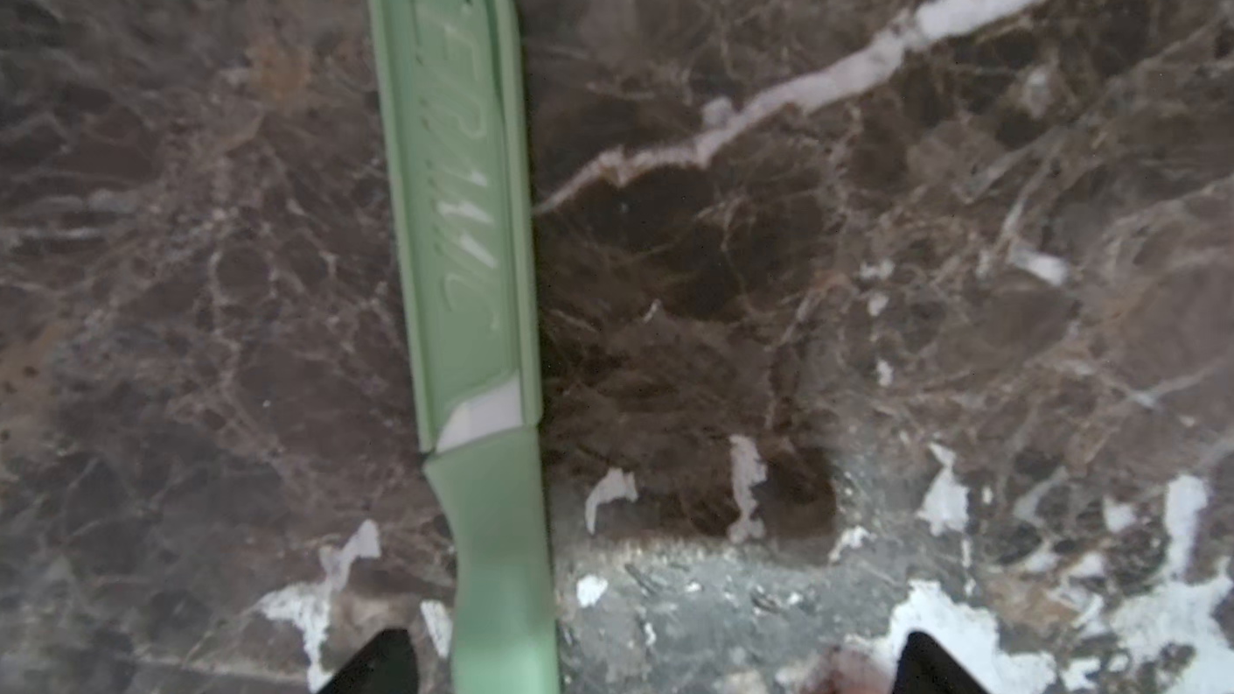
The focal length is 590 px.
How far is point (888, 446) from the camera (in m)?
0.104
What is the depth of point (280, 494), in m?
0.102
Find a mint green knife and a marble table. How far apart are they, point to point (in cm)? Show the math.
Mint green knife: pixel (465, 217), depth ~ 8.6 cm
Marble table: pixel (1056, 217), depth ~ 9.5 cm
Difference in the image plane ~ 9.3 cm
Depth difference = 9.5 - 8.6 = 0.9 cm
Straight-line distance = sqrt(difference in the image plane**2 + depth difference**2) = sqrt(9.3**2 + 0.9**2) = 9.3 cm
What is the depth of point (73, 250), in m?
0.090
